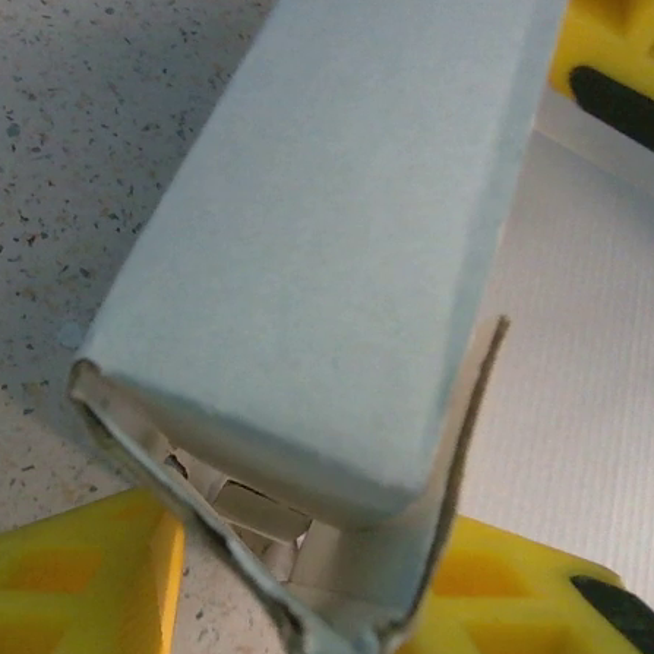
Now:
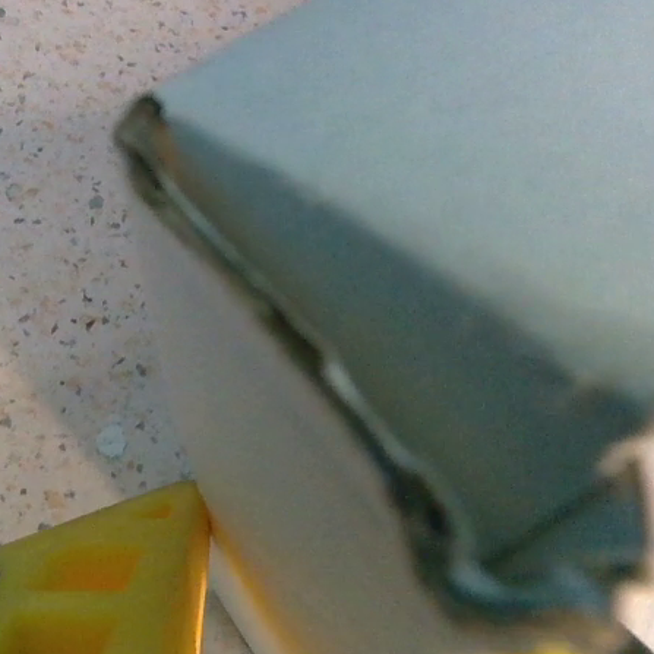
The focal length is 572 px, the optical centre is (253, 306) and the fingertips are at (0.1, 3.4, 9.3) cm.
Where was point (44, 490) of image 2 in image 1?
[22, 383]
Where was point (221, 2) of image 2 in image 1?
out of view
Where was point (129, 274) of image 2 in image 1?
[58, 191]
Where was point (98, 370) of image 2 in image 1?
[47, 279]
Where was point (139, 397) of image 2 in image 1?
[88, 295]
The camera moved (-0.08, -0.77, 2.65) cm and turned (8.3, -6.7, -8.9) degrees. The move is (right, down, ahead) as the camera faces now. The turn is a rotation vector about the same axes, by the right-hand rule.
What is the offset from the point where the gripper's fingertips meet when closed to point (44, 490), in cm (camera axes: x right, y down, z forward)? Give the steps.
Match in image 1: (22, 383)
Lens distortion: small
With the camera's turn undone = (22, 383) rotated by (-8.3, 6.7, 8.9) degrees = (76, 433)
Disparity in y = 433 - 490 = -57 px
Pixels from centre = 433 - 306 = 127 px
Depth = (focal length * move down - pixels from centre * move ahead) / disparity = (572 * (-0.77) - 127 * 2.65) / (-57) = (-440.44 - 336.55) / (-57) = -776.99 / (-57) = 13.6 cm
Right of the camera = (x - centre x) * depth / focal length = (44 - 253) * 13.6 / 572 = -5.0 cm
Down from the camera = (y - centre y) * depth / focal length = (490 - 306) * 13.6 / 572 = 4.4 cm
From the fingertips = (right, down, depth) - fingertips = (-5.0, 4.4, 13.6) - (0.1, 3.4, 9.3) = (-5.1, 1.0, 4.3) cm
Would closing now pinch that exact spot? no
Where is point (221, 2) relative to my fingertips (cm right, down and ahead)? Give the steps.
Match in image 1: out of view, so can't triangulate
Depth: about 22.0 cm
Right of the camera = (x - centre x) * depth / focal length = (221 - 253) * 22.0 / 572 = -1.2 cm
Down from the camera = (y - centre y) * depth / focal length = (2 - 306) * 22.0 / 572 = -11.7 cm
From the fingertips = (right, down, depth) - fingertips = (-1.2, -11.7, 22.0) - (0.1, 3.4, 9.3) = (-1.3, -15.1, 12.7) cm
Would closing now pinch that exact spot? no
